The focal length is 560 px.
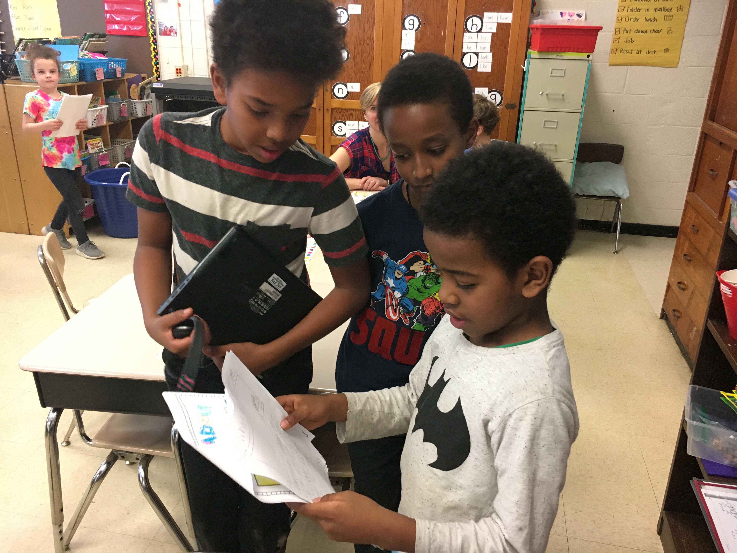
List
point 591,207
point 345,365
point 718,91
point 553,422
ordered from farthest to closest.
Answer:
1. point 591,207
2. point 718,91
3. point 345,365
4. point 553,422

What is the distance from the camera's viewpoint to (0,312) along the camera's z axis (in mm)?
3082

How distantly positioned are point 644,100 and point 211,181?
440cm

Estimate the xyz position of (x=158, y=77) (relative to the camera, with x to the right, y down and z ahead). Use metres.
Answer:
(-1.84, -1.75, 4.89)

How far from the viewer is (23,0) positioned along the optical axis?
15.6 ft

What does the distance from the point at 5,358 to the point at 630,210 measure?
14.9 feet

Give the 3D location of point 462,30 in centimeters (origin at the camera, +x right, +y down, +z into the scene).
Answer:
(67, -174, 394)

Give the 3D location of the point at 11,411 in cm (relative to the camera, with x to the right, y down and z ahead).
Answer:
(-148, 56, 230)

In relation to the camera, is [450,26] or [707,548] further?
[450,26]

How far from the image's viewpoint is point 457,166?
0.80m

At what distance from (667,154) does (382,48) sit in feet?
8.02

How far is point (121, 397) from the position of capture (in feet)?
4.58

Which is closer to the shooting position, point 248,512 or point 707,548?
point 248,512

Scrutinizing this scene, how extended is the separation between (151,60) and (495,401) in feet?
16.4

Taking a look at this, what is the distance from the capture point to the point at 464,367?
2.73 ft

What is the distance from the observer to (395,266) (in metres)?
1.06

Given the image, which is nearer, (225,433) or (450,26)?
(225,433)

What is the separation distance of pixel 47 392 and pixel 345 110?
11.2ft

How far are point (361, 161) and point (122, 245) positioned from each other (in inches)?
93.3

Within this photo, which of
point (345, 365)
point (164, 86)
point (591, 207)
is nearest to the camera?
point (345, 365)

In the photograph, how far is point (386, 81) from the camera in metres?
1.04

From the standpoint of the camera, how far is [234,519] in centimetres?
123

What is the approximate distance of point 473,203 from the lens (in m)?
0.75
